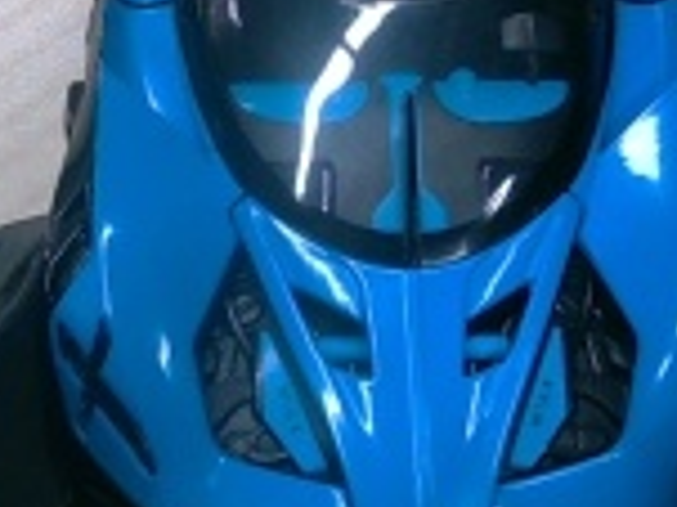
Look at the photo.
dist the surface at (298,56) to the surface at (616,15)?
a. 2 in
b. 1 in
b.
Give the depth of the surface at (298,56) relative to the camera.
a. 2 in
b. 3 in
b.
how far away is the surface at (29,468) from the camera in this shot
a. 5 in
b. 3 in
b.
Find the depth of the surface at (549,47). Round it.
3 in
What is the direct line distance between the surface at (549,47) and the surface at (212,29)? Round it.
1 in
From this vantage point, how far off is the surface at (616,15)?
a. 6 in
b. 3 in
b.
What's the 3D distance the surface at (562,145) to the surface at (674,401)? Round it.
1 in
